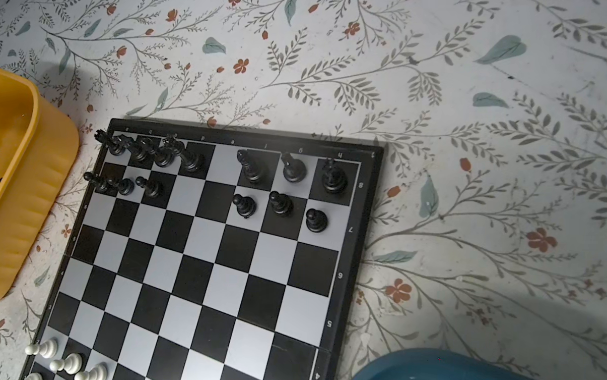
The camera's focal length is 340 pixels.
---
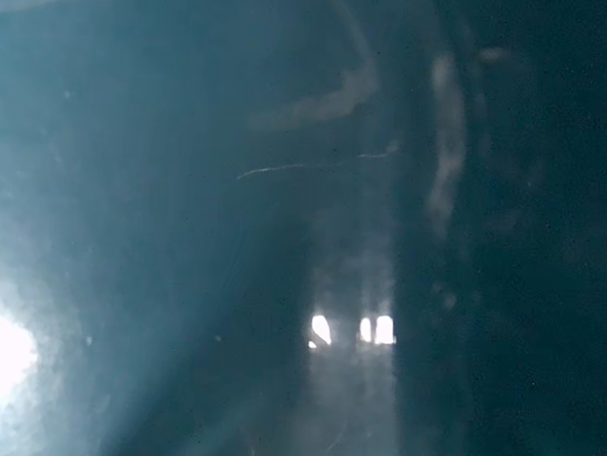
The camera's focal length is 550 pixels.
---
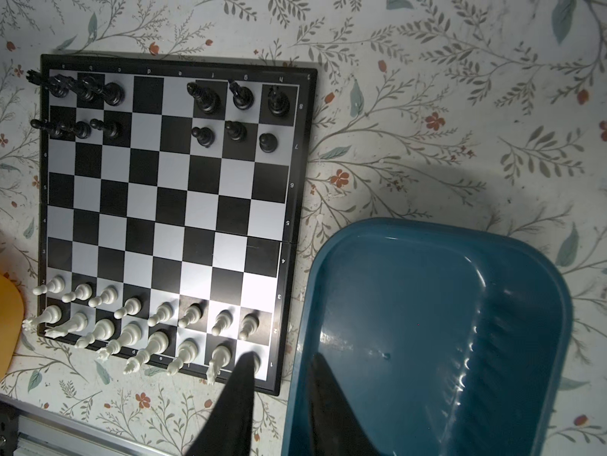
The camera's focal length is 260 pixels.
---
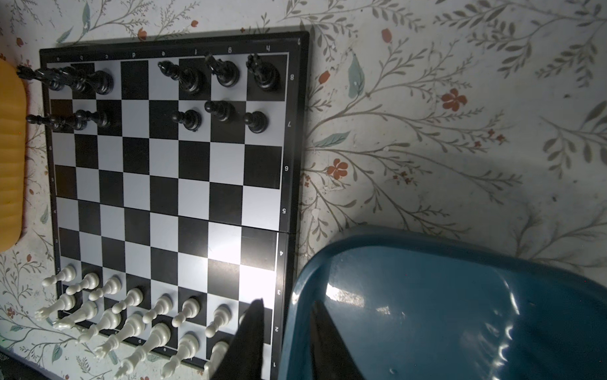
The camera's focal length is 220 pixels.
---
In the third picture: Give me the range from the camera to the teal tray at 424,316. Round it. about 9 in
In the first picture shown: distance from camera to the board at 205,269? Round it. about 10 in
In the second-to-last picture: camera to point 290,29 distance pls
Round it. about 9 in
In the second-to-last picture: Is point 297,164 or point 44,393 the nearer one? point 297,164
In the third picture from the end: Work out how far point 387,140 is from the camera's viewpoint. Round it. about 3 in
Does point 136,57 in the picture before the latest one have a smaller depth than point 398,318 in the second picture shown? no
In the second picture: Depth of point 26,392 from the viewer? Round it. about 3 in
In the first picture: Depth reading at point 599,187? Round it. about 9 in
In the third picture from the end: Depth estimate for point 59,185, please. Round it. about 3 in
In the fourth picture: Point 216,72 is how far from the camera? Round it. about 6 in
